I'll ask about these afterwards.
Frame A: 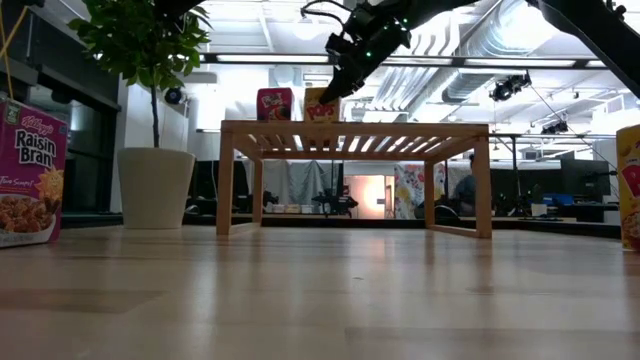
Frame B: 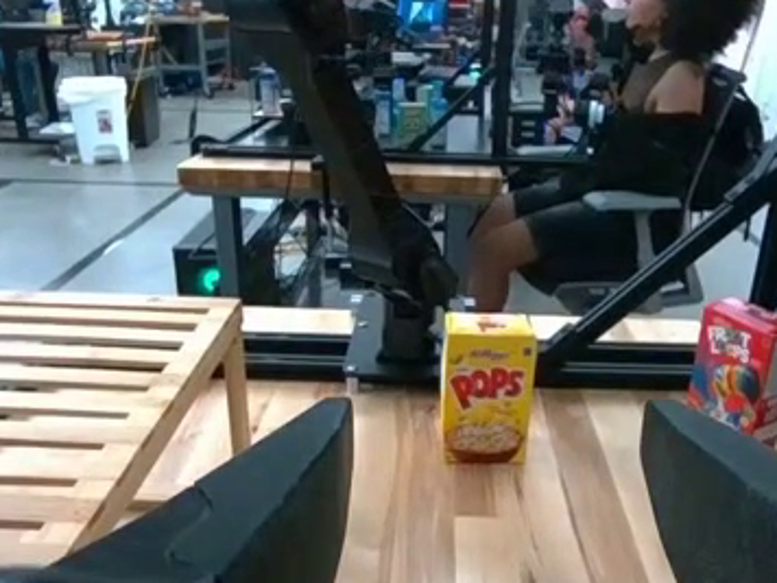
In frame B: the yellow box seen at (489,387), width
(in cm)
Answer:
7.5 centimetres.
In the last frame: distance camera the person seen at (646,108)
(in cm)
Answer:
175.7 centimetres.
